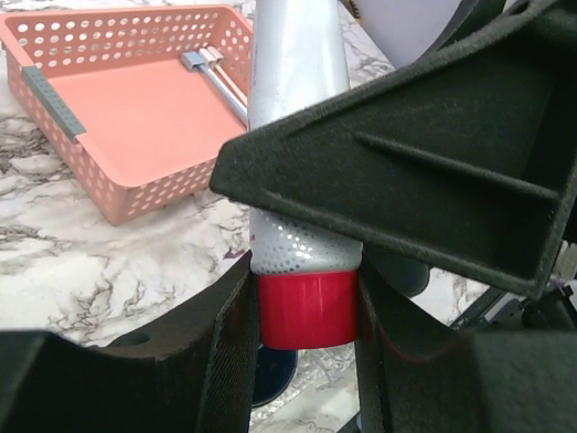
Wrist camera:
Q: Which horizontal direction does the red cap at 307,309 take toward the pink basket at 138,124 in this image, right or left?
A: left
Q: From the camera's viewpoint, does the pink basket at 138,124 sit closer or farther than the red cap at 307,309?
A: farther
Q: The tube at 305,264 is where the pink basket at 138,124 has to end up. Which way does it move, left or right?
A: right
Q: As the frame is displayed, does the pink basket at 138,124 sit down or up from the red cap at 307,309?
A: up
